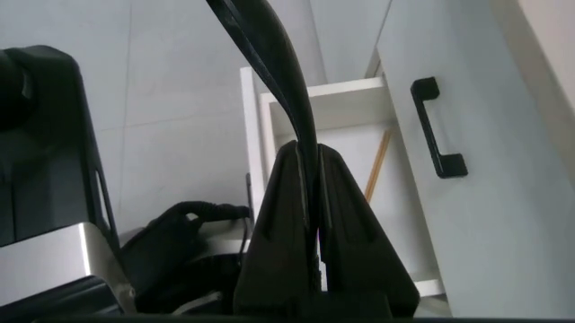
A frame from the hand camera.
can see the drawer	Yes.
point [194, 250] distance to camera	65.3 centimeters.
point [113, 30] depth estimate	119.6 centimeters.
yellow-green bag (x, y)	Not in view.
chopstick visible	Yes.
